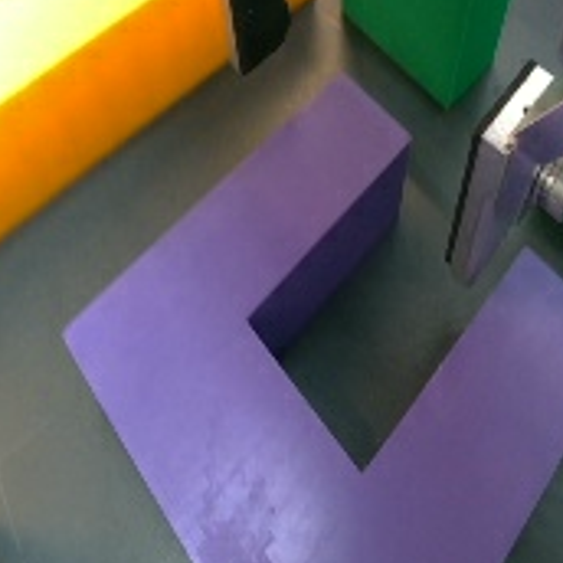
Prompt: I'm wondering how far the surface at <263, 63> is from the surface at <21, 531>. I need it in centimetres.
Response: 14.5 centimeters

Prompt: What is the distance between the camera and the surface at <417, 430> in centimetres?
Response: 11.7 centimeters

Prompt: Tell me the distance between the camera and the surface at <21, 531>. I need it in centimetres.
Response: 14.4 centimeters

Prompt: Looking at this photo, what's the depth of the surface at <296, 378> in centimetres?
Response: 15.5 centimeters

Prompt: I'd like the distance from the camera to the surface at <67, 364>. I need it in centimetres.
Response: 16.2 centimeters

